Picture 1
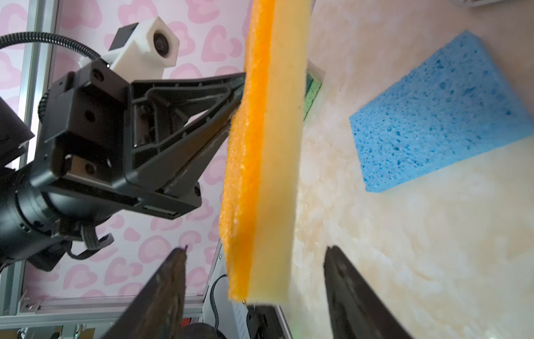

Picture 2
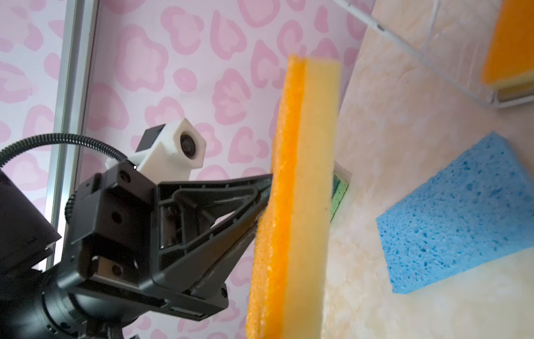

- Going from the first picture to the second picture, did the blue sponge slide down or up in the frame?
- down
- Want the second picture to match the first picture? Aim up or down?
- down
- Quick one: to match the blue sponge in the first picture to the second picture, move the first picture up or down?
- down
